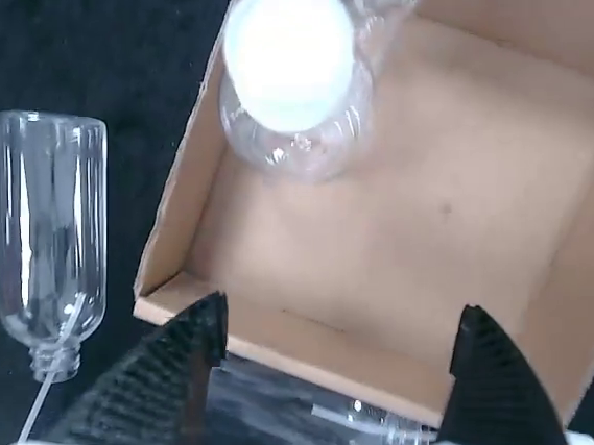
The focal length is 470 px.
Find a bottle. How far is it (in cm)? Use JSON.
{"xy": [50, 155], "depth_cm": 18.6}
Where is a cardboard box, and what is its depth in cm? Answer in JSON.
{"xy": [477, 202], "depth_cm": 20.6}
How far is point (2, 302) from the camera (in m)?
0.203
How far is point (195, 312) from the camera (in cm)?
11.9
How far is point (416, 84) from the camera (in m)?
0.203
